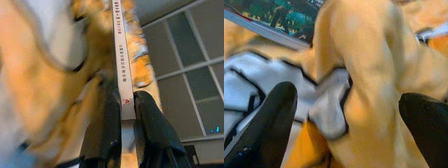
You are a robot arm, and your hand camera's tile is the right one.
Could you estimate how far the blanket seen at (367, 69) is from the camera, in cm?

roughly 11cm

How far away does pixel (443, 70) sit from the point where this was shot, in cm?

roughly 15cm

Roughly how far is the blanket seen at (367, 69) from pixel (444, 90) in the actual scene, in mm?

roughly 92mm

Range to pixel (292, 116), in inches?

roughly 3in

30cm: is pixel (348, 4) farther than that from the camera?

no

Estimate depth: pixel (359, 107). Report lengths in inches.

roughly 4in

